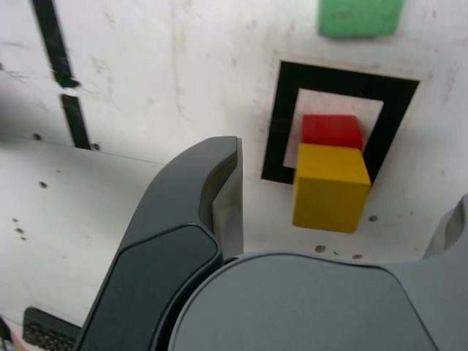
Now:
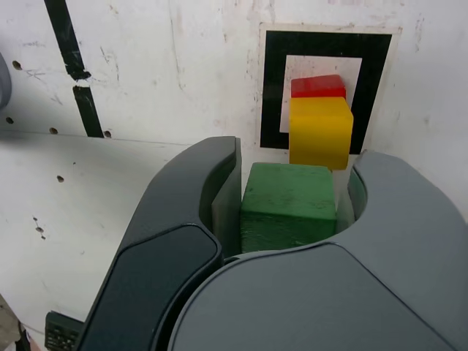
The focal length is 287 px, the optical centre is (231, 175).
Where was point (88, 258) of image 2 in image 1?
[71, 263]
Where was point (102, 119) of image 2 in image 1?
[90, 131]
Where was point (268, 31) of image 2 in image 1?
[282, 62]
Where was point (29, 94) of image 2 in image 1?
[11, 97]
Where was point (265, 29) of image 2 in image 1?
[279, 59]
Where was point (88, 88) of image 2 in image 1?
[77, 97]
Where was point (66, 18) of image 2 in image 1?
[55, 21]
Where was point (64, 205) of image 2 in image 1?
[47, 211]
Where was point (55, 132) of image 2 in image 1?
[39, 139]
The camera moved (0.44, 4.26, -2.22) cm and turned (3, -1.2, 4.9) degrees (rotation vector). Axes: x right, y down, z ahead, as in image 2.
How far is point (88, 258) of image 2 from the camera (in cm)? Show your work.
Match in image 1: (71, 263)
Lens distortion: small
Without the rotation = (71, 263) rotated by (-3, 1.2, -4.9) degrees = (85, 292)
Disparity in y = 292 - 258 = 34 px
Pixels from centre = 292 - 175 = 117 px
Depth = (focal length * move down - pixels from centre * move ahead) / disparity = (287 * 4.26 - 117 * (-2.22)) / 34 = (1222.62 - (-259.74)) / 34 = 1482.36 / 34 = 43.6 cm
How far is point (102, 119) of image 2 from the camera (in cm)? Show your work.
Match in image 1: (90, 131)
Lens distortion: small
Without the rotation = (90, 131) rotated by (-3, 1.2, -4.9) degrees = (96, 158)
Disparity in y = 158 - 119 = 39 px
Pixels from centre = 158 - 175 = -17 px
Depth = (focal length * move down - pixels from centre * move ahead) / disparity = (287 * 4.26 - (-17) * (-2.22)) / 39 = (1222.62 - 37.74) / 39 = 1184.88 / 39 = 30.4 cm
